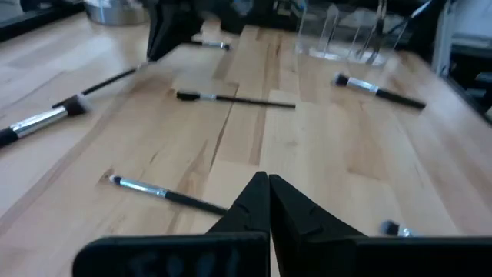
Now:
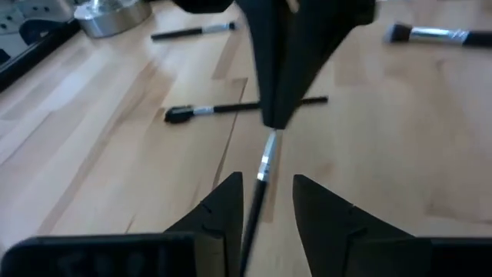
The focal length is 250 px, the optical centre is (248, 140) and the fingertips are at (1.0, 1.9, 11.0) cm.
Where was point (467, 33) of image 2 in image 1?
[378, 88]
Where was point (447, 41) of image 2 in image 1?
[366, 90]
